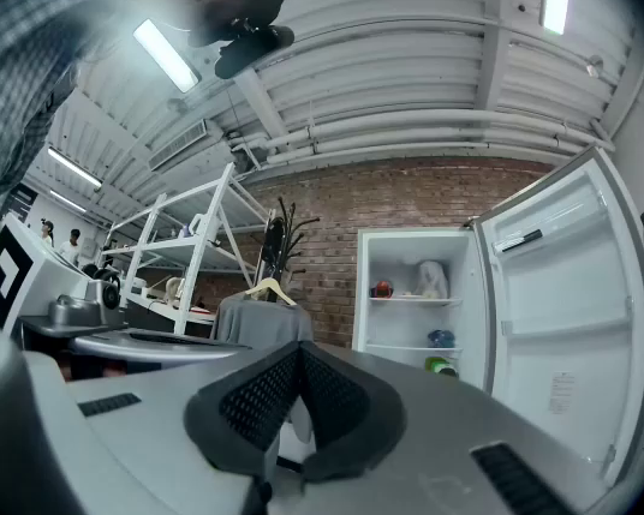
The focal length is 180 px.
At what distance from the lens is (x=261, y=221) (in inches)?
58.66

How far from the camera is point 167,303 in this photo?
88.4 centimetres

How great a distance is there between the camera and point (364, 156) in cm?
154.0

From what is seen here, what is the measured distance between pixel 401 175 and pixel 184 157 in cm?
227.6

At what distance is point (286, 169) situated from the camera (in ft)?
5.780

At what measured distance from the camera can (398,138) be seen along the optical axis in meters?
1.282

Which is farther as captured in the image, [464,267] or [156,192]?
[156,192]

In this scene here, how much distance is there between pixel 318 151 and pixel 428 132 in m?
0.916

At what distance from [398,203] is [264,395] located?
1.487m

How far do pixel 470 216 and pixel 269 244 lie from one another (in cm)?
141.5

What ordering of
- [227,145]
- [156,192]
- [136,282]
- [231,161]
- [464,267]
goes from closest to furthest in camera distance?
1. [464,267]
2. [136,282]
3. [227,145]
4. [231,161]
5. [156,192]

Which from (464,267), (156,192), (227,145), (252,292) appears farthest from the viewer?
(156,192)

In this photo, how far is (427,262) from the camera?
837mm

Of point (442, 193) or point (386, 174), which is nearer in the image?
point (442, 193)

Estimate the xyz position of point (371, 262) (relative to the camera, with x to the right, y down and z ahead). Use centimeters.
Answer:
(26.6, 2.5, 96.4)

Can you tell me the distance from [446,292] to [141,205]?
467.7 cm

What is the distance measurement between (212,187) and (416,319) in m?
1.464

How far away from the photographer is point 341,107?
1375mm

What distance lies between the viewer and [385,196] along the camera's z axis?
4.557 feet

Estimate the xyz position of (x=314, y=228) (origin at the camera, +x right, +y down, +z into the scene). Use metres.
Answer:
(-0.061, -0.234, 1.460)

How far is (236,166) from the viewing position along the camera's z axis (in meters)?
1.704

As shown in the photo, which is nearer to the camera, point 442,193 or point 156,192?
point 442,193

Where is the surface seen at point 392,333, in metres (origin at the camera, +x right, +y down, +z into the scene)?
(0.396, 0.417, 0.952)
